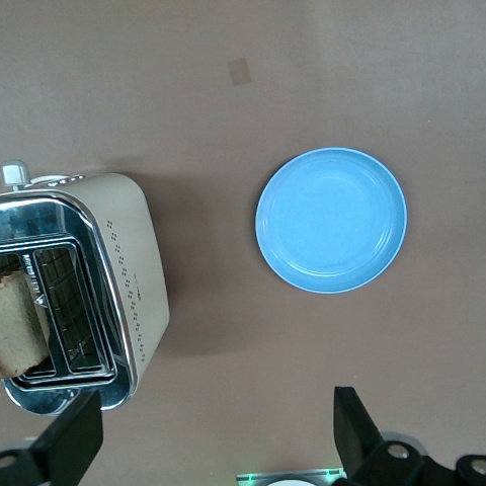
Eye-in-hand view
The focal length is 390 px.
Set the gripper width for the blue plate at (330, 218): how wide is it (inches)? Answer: 7.9 inches
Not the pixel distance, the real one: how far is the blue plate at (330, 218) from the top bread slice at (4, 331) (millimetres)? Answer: 401 millimetres
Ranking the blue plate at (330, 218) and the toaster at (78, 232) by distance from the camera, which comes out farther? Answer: the blue plate
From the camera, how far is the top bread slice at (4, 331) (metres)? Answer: 0.376 metres
